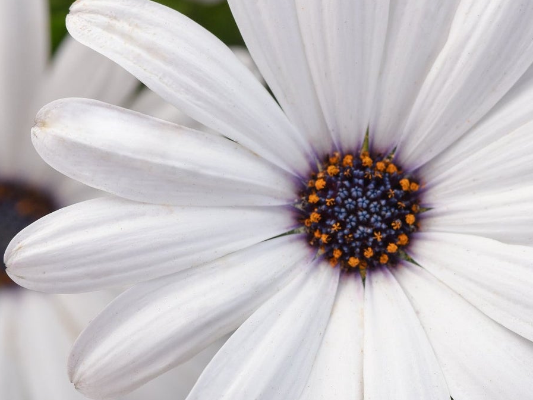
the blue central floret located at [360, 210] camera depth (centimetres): 14.3
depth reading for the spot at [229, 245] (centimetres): 13.4
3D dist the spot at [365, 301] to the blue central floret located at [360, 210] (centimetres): 0.9
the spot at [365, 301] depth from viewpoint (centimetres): 13.9
